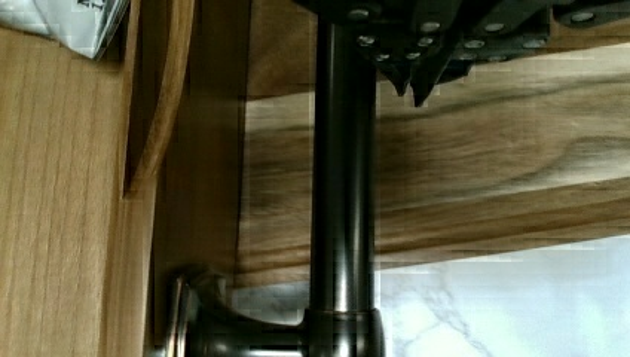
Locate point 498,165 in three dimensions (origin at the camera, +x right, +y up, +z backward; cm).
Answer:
(8.4, 0.4, -21.8)

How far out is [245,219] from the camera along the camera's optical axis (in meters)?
0.221

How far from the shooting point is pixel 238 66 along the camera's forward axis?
0.719 ft

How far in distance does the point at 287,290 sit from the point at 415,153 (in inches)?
3.53

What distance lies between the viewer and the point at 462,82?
22.5 cm

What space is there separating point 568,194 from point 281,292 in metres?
0.142

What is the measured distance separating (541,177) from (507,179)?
16 mm

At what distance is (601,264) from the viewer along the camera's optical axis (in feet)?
0.721

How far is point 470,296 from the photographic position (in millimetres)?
222

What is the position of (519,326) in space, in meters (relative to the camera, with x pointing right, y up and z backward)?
(0.094, -0.072, -0.218)

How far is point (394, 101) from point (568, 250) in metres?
0.110

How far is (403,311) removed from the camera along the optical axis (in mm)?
223

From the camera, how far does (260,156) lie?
22.5 centimetres

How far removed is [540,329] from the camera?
21.8 cm

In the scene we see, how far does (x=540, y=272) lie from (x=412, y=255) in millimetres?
63

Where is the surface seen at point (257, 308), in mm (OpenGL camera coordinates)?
(-31, -65, -220)

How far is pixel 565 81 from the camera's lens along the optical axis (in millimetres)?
222

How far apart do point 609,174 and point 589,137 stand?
0.020 meters
